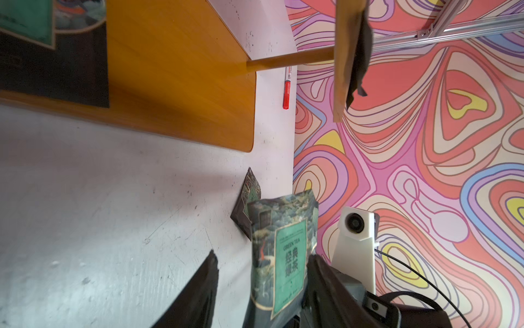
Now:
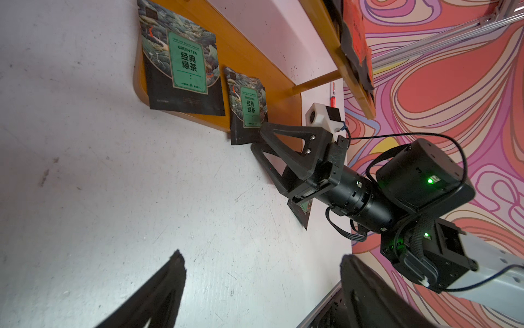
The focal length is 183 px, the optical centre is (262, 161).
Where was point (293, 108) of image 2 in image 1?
[245, 92]
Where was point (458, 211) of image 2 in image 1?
[379, 203]
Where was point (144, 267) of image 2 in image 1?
out of view
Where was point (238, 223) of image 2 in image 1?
[151, 274]
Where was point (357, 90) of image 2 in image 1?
[341, 89]
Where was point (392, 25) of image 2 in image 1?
hidden
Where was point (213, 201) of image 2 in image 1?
[89, 263]
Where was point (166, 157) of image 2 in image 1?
out of view
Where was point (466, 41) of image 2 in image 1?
[404, 50]
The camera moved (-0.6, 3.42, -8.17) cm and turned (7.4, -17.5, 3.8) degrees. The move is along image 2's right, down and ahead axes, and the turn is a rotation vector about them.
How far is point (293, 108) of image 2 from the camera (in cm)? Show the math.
Same point in image 1: (245, 92)
Lens distortion: small
With the camera's turn undone = (245, 92) rotated by (-7.4, 17.5, -3.8) degrees = (297, 117)
Parallax in y = 117 - 108 = 9 px, too small to triangulate
Estimated depth ≈ 36.0 cm
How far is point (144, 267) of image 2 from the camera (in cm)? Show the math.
Same point in image 1: out of view, so can't triangulate
Estimated depth ≈ 15.0 cm
